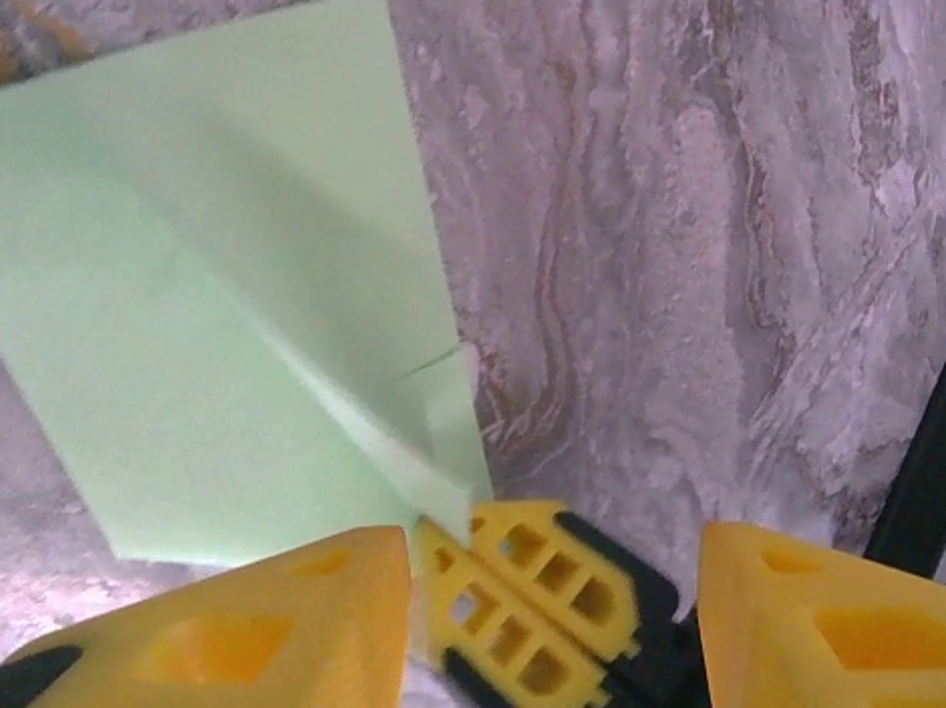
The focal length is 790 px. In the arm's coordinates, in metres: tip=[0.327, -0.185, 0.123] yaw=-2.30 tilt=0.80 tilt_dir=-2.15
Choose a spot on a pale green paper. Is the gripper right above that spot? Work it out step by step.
Pale green paper: pixel (182, 228)
Going straight down, the gripper lands at: (179, 315)
Gap right in the image ≈ 0.004 m
Gap up in the image ≈ 0.018 m
Image right, in the arm's axes = (cos(yaw), sin(yaw)) = (cos(-2.30), sin(-2.30)) = (-0.666, -0.746)
Image up, in the arm's axes = (-sin(yaw), cos(yaw)) = (0.746, -0.666)
Move = gap right × image right + gap up × image up = 0.004 × (-0.666, -0.746) + 0.018 × (0.746, -0.666) = (0.011, -0.015) m
New position = tip + move = (0.327, -0.185) + (0.011, -0.015) = (0.338, -0.200) m
Distance to move = √(0.011² + (-0.015)²) = 0.019 m
Lined up (within 0.02 m)? 0.019 < 0.02, so yes
